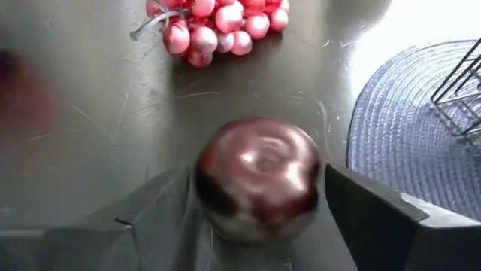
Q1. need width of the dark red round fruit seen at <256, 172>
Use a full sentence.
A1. For the dark red round fruit seen at <256, 172>, the width is 5.1 centimetres.

